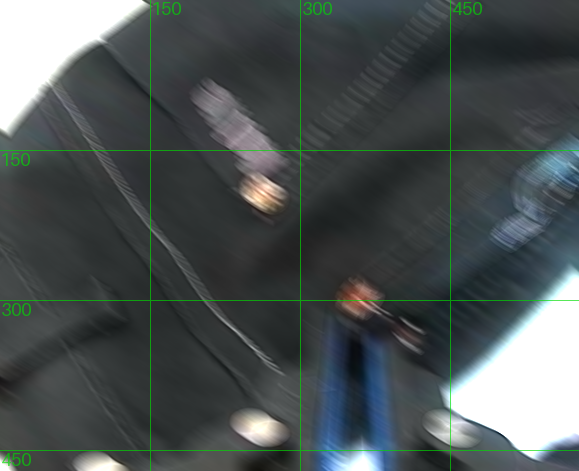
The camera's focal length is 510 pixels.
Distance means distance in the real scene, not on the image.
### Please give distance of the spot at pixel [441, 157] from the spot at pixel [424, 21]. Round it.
~2 in

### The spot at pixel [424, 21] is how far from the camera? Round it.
I'd estimate 6 in.

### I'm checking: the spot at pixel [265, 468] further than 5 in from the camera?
No.

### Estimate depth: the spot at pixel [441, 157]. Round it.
It's about 5 in away.

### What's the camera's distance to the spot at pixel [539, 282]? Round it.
It's roughly 5 in from the lens.

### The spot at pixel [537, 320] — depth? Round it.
It's 5 in away.

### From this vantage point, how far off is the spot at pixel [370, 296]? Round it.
It's 5 in away.

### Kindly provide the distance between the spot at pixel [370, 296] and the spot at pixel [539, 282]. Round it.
Close to 2 in.

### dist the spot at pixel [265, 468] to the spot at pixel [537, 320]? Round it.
Close to 4 in.

